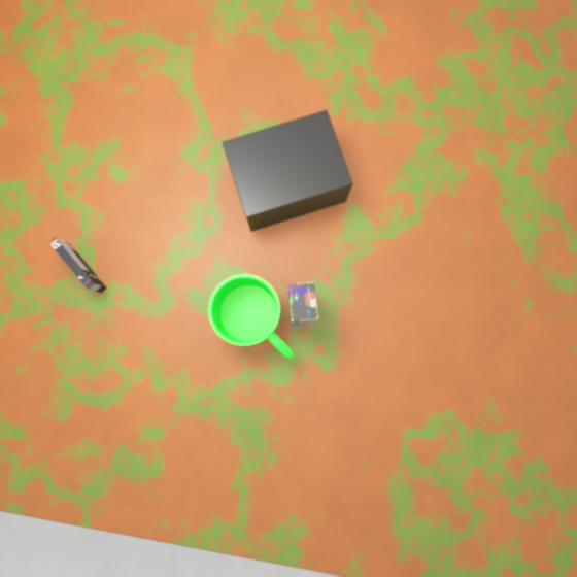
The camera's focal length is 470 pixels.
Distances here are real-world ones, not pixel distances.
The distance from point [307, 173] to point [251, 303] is 172 mm.
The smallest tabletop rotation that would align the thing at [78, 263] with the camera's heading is 41°.
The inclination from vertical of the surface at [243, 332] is 90°.
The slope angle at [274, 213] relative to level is 89°.
